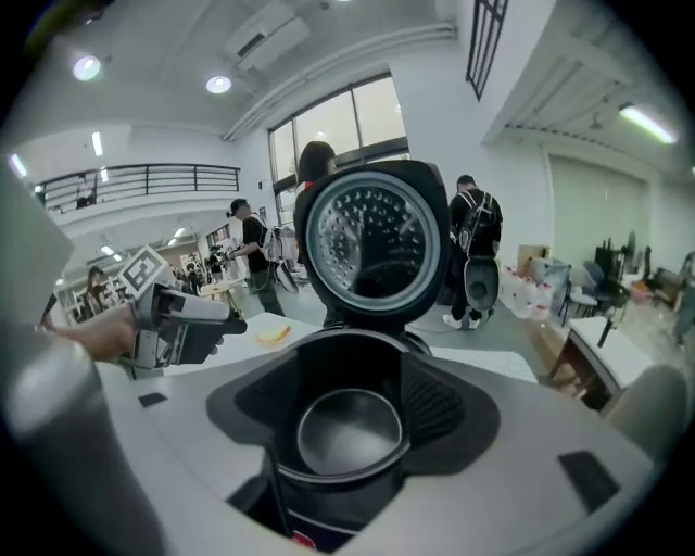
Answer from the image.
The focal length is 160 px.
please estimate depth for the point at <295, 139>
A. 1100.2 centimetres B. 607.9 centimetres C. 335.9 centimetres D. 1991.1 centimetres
C.
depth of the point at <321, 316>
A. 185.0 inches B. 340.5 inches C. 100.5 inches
C.
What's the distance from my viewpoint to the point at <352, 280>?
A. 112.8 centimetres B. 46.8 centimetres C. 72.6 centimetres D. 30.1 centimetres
D.
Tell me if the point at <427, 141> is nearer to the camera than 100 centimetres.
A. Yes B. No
B.
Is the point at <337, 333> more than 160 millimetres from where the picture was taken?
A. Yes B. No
A.
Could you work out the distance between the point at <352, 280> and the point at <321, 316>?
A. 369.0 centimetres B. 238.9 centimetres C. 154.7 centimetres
B.
